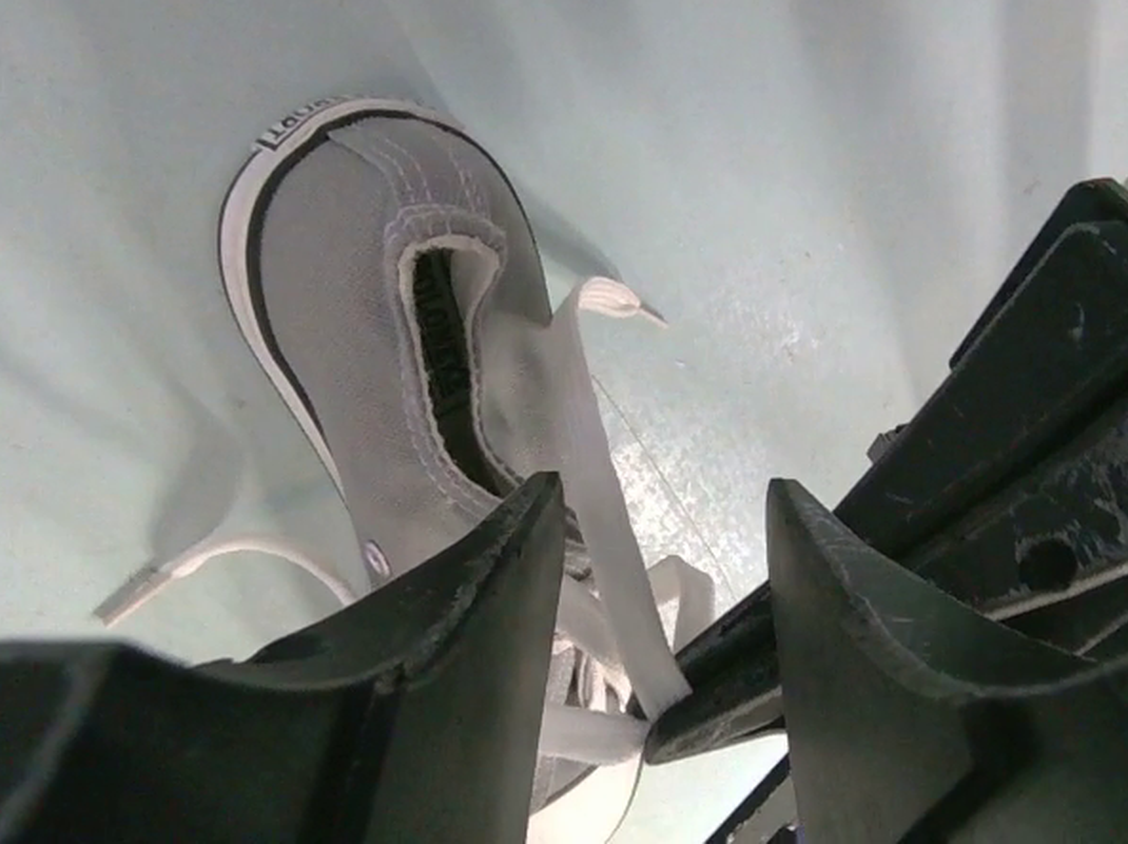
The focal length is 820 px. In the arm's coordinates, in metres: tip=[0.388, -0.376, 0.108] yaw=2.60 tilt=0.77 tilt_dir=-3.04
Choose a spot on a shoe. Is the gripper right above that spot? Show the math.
Shoe: at (417, 354)
Going straight down, the gripper lands at: (513, 382)
Error right in the picture ~ -0.032 m
Error up in the picture ~ 0.025 m
Picture right, in the arm's axes = (cos(yaw), sin(yaw)) = (cos(2.60), sin(2.60)) = (-0.857, 0.516)
Picture up, in the arm's axes = (-sin(yaw), cos(yaw)) = (-0.516, -0.857)
Move = error right * picture right + error up * picture up = -0.032 * (-0.857, 0.516) + 0.025 * (-0.516, -0.857) = (0.015, -0.038) m
New position = tip + move = (0.388, -0.376) + (0.015, -0.038) = (0.403, -0.414) m
Distance to move = sqrt(0.015**2 + (-0.038)**2) = 0.041 m
Lined up (within 0.02 m)? 0.041 >= 0.02, so no
